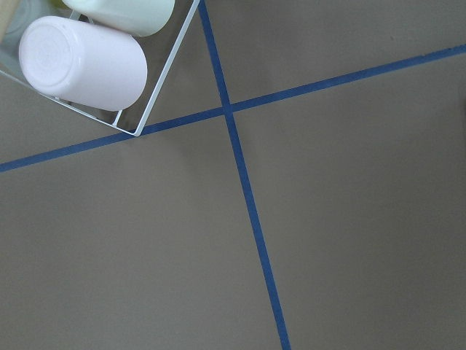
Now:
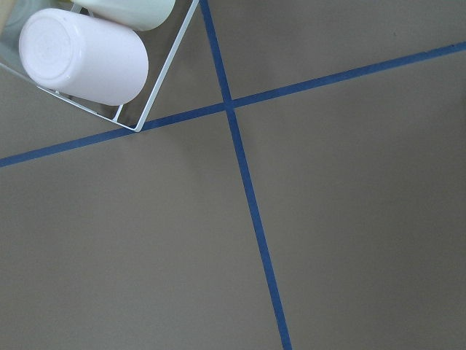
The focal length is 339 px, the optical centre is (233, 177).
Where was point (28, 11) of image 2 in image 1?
[27, 19]
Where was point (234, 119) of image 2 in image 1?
[232, 123]
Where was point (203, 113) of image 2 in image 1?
[202, 117]
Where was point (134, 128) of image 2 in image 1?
[133, 133]
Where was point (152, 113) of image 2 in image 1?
[151, 117]
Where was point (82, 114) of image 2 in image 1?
[82, 119]
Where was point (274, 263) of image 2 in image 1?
[273, 267]
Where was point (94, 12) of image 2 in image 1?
[93, 18]
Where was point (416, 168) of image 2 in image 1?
[415, 171]
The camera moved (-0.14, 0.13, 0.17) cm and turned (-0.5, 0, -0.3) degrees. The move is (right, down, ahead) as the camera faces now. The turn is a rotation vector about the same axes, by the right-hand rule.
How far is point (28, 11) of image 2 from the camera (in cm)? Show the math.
In image 1: (27, 19)
Lens distortion: small
Corrected for the turn = (27, 19) rotated by (0.5, 0, 0.3) degrees = (27, 14)
Shift in y = 14 − 11 = 3 px, too small to triangulate
Depth ≈ 25.6 cm
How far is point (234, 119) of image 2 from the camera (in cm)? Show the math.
In image 1: (232, 123)
Lens distortion: small
Corrected for the turn = (232, 123) rotated by (0.5, 0, 0.3) degrees = (232, 120)
Shift in x = 232 − 234 = -2 px, too small to triangulate
Depth ≈ 39.6 cm
